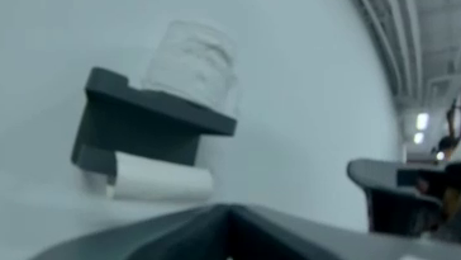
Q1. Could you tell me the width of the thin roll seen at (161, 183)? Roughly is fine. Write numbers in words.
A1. Four centimetres

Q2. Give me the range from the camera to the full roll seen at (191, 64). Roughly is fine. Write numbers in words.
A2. Nineteen centimetres

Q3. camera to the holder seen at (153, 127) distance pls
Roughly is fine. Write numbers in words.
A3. Twenty-five centimetres

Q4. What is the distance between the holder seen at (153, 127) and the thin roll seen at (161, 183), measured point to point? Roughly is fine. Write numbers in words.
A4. Ten centimetres

